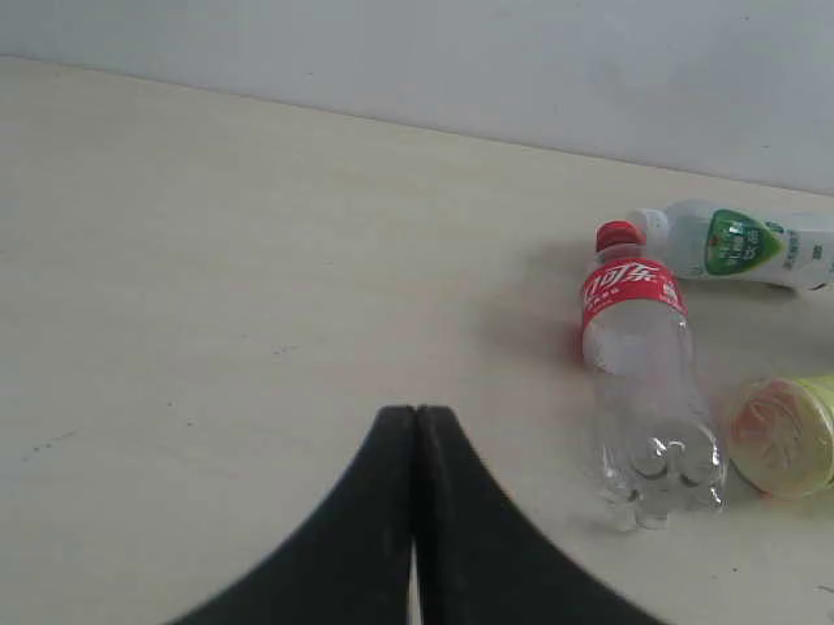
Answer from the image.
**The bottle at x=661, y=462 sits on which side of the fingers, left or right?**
right

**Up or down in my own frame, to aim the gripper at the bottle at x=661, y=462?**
down

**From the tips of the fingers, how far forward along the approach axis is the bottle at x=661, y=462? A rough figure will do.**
about 17 cm

